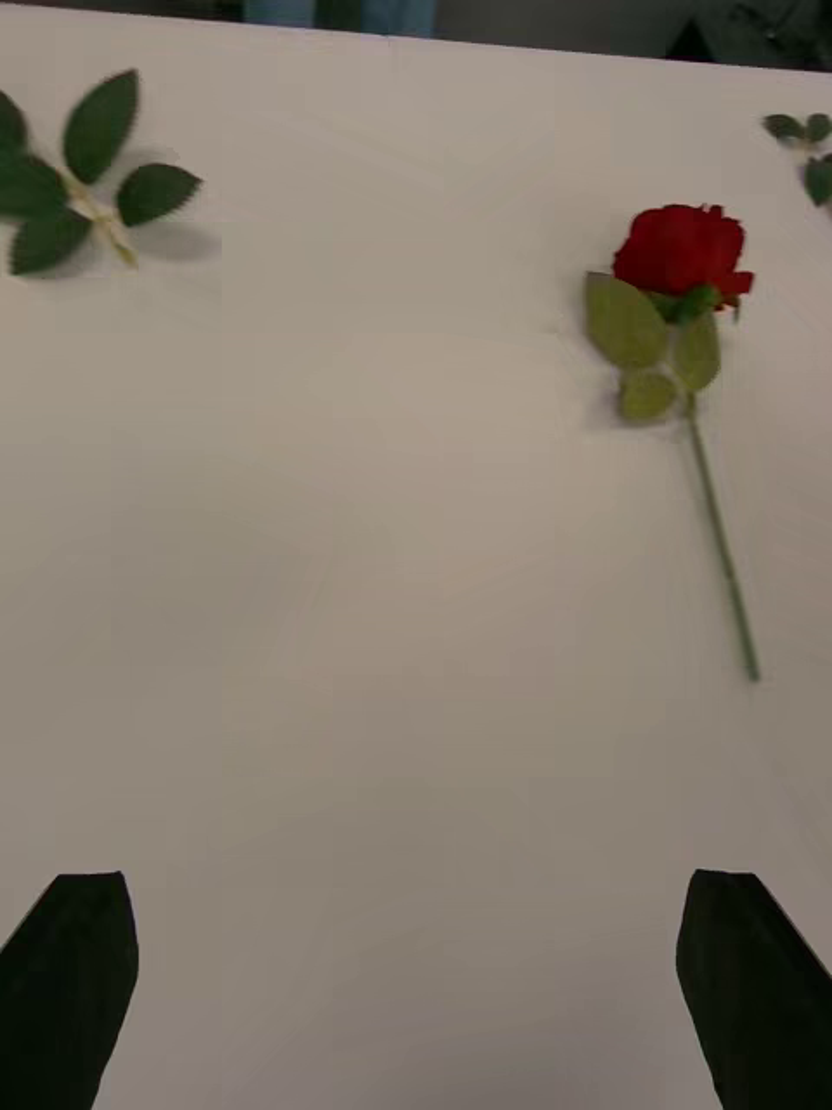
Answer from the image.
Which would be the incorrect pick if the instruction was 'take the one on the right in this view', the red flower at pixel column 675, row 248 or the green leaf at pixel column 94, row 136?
the green leaf
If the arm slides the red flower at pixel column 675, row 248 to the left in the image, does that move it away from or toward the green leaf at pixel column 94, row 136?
toward
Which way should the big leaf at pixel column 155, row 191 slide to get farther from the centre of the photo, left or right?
left
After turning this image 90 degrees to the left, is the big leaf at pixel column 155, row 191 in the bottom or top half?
bottom
